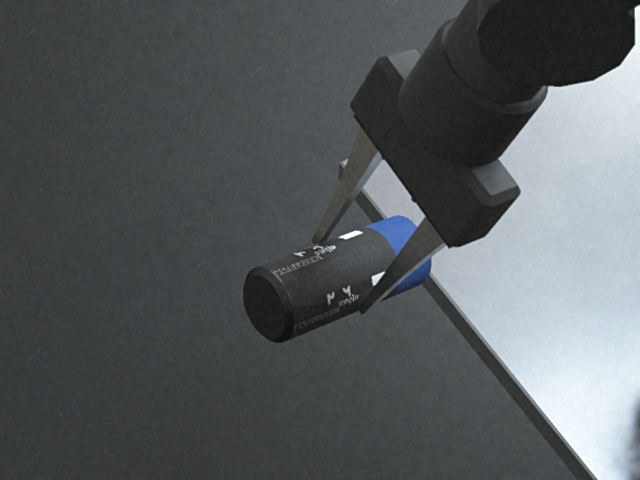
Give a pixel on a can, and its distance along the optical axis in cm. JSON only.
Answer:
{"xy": [326, 280], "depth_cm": 91.4}

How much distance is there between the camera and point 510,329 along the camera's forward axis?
1126 mm

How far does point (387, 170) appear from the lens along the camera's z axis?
1.21 m

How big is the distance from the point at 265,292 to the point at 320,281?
3.7 centimetres

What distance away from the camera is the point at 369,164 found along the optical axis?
88.6 cm

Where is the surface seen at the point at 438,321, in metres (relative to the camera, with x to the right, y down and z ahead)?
(0.168, 0.115, 1.958)

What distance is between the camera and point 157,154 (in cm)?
210.1

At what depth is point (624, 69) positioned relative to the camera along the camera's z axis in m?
1.27

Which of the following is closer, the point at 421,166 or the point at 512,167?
the point at 421,166

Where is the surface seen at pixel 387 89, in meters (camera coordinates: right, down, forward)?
(0.041, -0.091, 0.835)

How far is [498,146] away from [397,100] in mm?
73

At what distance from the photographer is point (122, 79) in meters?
2.18

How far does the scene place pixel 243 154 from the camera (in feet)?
6.90

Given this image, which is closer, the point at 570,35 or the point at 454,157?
the point at 570,35

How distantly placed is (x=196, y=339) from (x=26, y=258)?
28.3cm

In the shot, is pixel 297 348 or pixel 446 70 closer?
pixel 446 70

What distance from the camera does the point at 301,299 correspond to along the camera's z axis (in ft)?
2.95

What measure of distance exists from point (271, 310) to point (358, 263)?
7.0 centimetres
